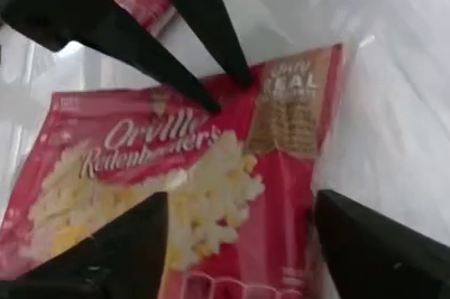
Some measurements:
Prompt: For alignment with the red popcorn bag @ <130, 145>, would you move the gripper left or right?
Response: Left, judging by the image.

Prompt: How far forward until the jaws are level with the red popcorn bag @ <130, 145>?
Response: Approx. 42 mm.

